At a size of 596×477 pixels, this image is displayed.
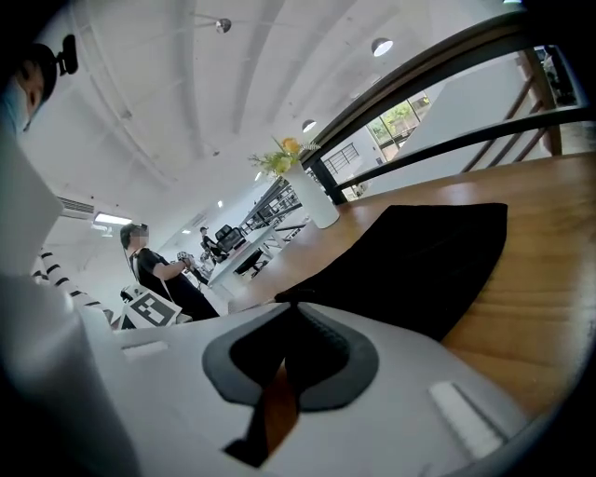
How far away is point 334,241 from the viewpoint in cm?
38.9

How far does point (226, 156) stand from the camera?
363.2cm

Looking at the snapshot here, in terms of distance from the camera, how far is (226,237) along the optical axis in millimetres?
2679

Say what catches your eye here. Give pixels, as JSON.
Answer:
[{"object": "bag", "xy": [424, 256]}]

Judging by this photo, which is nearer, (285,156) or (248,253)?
(285,156)

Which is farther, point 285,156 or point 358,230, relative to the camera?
point 285,156

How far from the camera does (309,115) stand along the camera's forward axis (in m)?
4.024

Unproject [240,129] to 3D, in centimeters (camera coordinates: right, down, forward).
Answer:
(-159.3, -309.3, 342.6)

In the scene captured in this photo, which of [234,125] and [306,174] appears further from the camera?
[234,125]

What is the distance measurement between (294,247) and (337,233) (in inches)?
7.75

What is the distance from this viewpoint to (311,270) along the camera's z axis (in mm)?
350

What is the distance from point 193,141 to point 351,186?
424.6 centimetres

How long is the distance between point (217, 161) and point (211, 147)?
43.8 centimetres

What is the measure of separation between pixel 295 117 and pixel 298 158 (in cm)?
508.6

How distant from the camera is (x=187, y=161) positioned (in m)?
3.103

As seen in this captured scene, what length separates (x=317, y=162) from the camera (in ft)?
2.145

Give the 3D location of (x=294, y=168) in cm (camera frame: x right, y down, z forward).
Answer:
(-0.1, -21.4, 43.1)

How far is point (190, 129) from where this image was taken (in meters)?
2.450
